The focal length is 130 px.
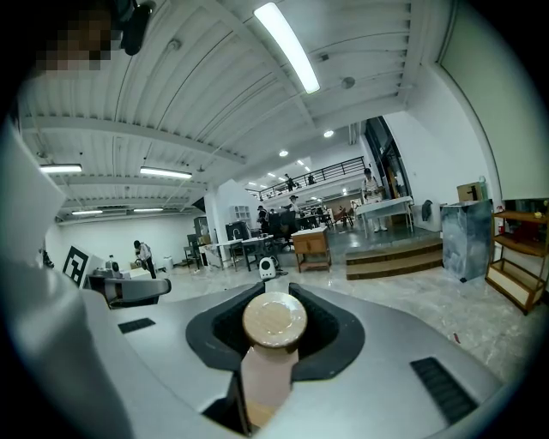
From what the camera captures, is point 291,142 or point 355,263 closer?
point 355,263

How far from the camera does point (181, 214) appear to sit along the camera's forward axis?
548.5 cm

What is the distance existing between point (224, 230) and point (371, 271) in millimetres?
3977

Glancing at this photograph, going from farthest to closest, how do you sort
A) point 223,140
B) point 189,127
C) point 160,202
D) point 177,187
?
1. point 160,202
2. point 177,187
3. point 223,140
4. point 189,127

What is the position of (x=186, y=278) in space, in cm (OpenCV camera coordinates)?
(-269.4, 174.5, 317.9)

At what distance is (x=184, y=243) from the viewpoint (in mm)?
5428

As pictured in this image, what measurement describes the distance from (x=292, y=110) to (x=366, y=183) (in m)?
2.554

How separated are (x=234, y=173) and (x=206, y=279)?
2.984 m

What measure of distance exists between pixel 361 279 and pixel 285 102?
2.744 m

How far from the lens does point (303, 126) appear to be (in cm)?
232.9

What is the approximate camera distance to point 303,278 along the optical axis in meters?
2.131

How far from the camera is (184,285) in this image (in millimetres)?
2576

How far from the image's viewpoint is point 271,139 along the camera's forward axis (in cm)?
265.5

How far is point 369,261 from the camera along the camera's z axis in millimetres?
1774

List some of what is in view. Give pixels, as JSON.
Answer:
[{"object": "round tan lid", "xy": [274, 319]}]

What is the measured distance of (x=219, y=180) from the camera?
3.799 meters

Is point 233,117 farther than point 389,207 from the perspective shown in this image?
No

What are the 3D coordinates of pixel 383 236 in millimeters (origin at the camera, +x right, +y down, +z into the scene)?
(2278, 359, 2319)
